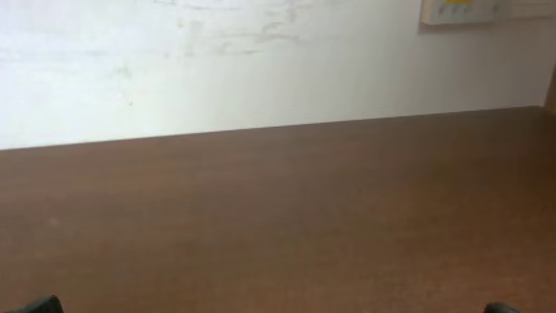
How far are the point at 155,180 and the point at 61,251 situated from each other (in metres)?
0.141

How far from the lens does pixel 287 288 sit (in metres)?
0.341

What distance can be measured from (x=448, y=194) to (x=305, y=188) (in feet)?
0.518

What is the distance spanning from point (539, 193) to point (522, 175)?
0.041 meters

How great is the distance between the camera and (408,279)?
349 mm

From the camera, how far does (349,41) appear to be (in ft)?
1.983

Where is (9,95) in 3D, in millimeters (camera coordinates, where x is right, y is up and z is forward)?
(-353, 80, 554)

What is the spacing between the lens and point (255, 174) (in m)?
0.513

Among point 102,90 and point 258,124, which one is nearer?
point 102,90

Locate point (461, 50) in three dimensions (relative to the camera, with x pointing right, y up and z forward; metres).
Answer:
(0.276, 0.159, 0.641)

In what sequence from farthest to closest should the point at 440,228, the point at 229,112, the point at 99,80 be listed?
the point at 229,112 → the point at 99,80 → the point at 440,228

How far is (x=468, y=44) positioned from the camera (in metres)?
0.639

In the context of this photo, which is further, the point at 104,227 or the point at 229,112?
the point at 229,112

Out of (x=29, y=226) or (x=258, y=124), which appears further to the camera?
(x=258, y=124)

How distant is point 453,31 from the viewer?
0.626 metres

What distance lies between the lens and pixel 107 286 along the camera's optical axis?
0.347 m

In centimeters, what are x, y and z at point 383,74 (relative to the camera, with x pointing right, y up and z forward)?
(15.7, 12.1, 63.6)

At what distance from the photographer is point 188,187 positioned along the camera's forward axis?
1.596 ft

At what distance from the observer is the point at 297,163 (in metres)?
0.536

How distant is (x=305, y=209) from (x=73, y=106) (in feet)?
1.166

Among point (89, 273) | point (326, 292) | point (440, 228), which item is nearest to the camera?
point (326, 292)

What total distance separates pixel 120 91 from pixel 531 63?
62.6cm

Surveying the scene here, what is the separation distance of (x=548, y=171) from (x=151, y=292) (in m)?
0.474
